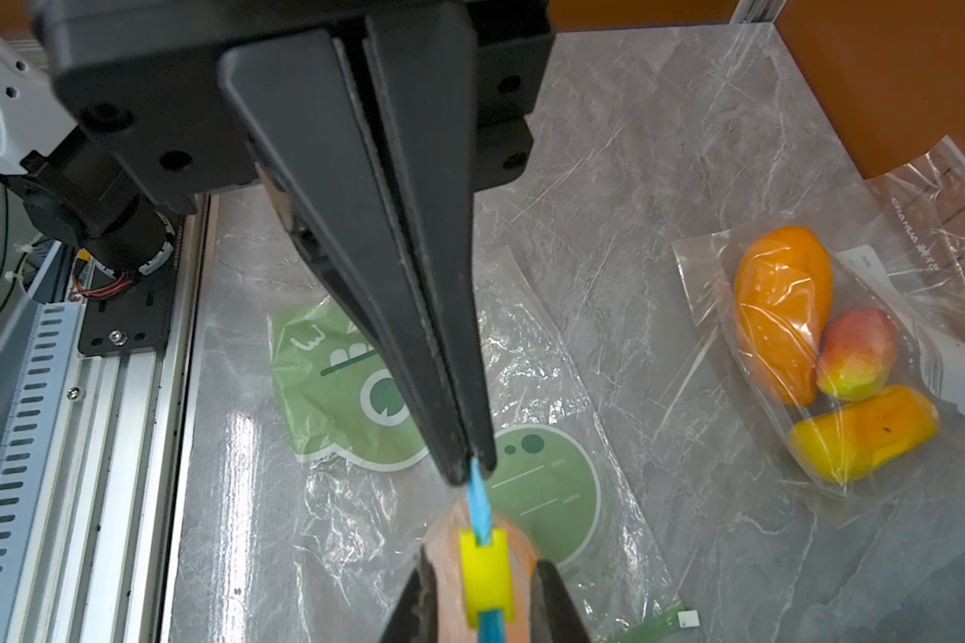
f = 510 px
Which way should the end effector shift to line up with the mango seen at (844,443), left or right?
right

Is the gripper going to be short of the mango seen at (844,443) even after moving 10 cm in the direction it points?
yes

